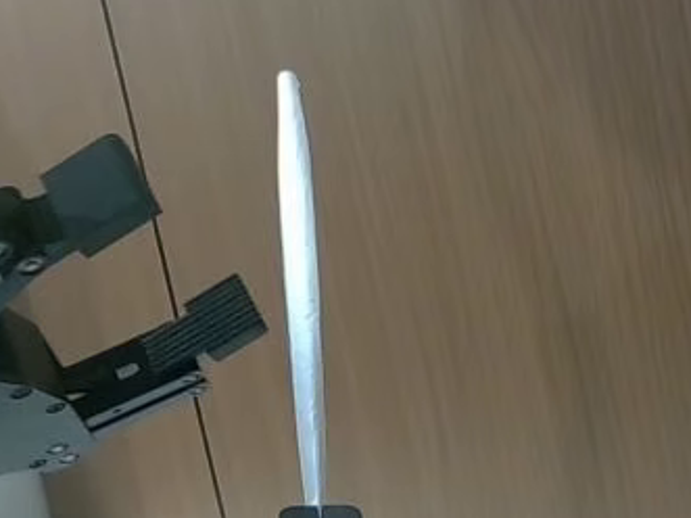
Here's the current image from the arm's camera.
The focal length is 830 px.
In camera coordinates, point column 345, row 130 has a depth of 438 mm.
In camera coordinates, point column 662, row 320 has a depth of 333 mm.
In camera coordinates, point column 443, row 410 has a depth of 419 mm.
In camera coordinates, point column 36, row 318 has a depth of 761 mm.
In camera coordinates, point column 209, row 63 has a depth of 510 mm.
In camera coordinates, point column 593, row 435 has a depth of 362 mm.
